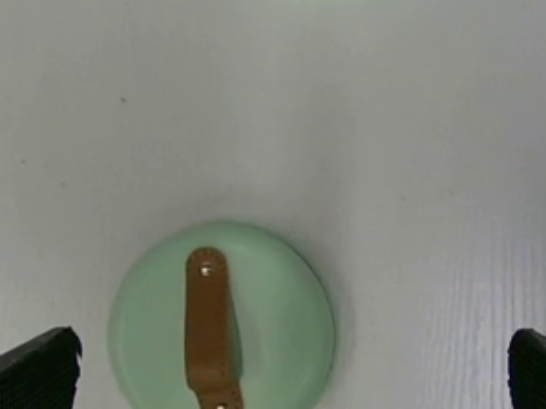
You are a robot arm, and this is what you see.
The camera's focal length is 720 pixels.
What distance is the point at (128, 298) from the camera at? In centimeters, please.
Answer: Around 33.6 centimeters.
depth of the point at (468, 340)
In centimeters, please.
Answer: The depth is 33.8 centimeters.
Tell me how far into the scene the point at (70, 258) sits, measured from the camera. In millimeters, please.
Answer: About 362 millimeters.
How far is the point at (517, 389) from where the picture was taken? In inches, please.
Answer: About 5.4 inches.
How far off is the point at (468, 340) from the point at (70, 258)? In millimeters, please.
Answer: It's about 201 millimeters.
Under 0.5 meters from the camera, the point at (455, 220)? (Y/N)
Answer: Y
